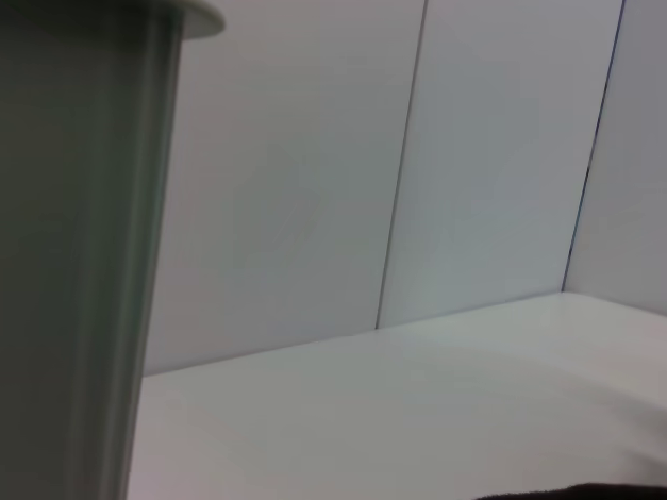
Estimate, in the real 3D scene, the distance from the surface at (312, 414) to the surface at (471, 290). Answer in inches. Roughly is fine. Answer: 14 inches
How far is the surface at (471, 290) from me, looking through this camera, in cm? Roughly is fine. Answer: 74 centimetres
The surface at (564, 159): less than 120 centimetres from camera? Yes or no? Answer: yes
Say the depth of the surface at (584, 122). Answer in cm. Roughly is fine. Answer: 83 centimetres
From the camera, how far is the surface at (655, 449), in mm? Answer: 457 millimetres
